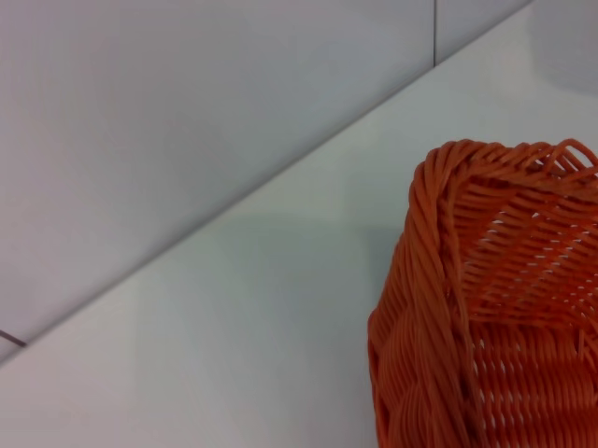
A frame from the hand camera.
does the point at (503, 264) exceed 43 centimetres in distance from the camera no
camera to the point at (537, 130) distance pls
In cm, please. I'd say 41.8 centimetres.
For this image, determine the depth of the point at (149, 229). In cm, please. Roughly 42.7 centimetres.
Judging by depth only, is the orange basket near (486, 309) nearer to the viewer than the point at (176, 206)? yes
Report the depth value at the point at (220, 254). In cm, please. I'd say 42.1 centimetres.
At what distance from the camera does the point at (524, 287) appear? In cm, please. It's roughly 33.9 centimetres from the lens.
